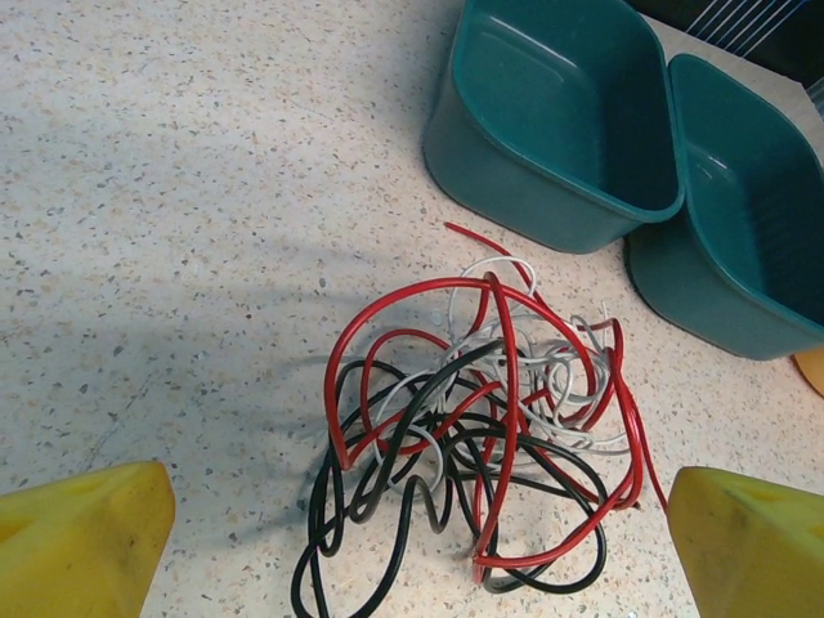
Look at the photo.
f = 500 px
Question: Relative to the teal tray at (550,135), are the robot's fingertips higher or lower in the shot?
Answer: Lower.

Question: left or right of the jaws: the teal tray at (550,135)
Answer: Right.

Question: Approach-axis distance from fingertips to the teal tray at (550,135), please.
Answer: 13.4in.

